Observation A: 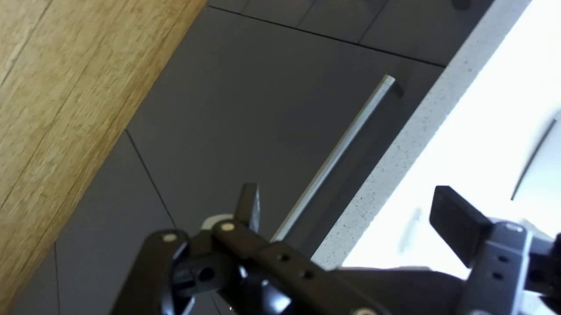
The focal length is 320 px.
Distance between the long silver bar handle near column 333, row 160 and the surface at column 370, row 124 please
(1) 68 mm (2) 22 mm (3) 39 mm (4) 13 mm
1
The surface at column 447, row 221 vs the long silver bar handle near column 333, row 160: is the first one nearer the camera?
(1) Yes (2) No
1
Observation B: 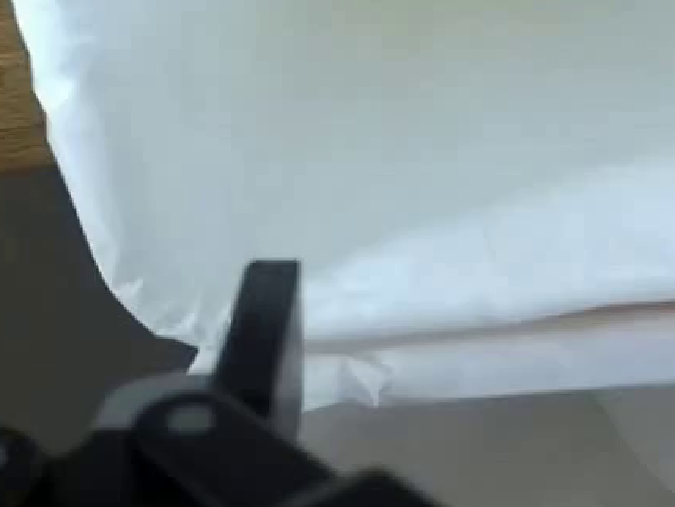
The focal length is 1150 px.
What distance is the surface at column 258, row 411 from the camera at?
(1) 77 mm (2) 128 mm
2
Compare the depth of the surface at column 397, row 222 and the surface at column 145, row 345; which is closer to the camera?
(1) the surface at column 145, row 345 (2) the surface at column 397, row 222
2
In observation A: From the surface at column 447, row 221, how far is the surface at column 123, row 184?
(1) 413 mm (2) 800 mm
2
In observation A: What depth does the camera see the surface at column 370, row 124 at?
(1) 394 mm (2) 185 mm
1
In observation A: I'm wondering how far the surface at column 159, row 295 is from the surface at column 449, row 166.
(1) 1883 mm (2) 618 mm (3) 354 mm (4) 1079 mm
3
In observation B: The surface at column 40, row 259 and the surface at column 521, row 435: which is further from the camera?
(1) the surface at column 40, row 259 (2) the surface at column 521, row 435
1
